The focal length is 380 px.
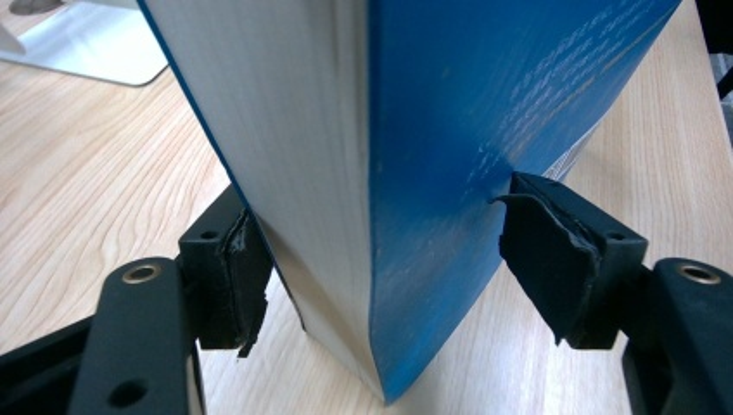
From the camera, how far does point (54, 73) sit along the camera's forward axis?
0.853 ft

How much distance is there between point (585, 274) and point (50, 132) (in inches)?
11.23

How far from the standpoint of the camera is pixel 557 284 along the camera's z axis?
0.08 meters

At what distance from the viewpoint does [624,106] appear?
222 mm

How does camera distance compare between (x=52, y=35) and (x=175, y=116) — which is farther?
(x=52, y=35)

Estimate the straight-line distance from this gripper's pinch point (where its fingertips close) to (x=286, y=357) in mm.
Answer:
77

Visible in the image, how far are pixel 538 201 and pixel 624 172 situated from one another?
0.15m

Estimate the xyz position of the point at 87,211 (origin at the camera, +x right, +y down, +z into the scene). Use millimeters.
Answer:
(-142, 2, 189)

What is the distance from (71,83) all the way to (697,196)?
0.38m

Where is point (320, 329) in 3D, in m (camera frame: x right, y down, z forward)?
(-0.016, 0.042, 0.128)

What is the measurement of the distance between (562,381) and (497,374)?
24 millimetres

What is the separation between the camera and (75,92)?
0.25m

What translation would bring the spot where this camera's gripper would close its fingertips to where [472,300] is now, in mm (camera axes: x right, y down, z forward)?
(33, 35, 38)

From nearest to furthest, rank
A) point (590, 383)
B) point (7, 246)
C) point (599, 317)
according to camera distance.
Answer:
point (599, 317)
point (590, 383)
point (7, 246)

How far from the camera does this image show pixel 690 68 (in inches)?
9.52

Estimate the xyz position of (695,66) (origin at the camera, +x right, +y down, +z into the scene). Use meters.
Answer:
(0.215, -0.092, 0.243)

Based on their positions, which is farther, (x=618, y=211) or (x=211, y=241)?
(x=618, y=211)

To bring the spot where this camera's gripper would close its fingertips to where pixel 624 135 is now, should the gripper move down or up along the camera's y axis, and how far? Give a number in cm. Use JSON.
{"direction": "up", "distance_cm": 4.2}

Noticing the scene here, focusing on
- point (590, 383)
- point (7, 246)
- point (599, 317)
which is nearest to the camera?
point (599, 317)

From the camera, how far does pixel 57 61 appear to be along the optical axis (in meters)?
0.27

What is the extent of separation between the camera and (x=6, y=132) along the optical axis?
0.23 metres

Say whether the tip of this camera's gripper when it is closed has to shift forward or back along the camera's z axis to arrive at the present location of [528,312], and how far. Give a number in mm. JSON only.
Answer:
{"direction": "forward", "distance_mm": 41}

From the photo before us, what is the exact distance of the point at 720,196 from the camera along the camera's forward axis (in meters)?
0.18

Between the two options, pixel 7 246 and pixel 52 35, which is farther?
pixel 52 35

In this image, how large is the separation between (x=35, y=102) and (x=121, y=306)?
26.4 cm

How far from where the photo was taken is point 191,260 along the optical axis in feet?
0.24

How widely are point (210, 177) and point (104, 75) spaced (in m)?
0.13
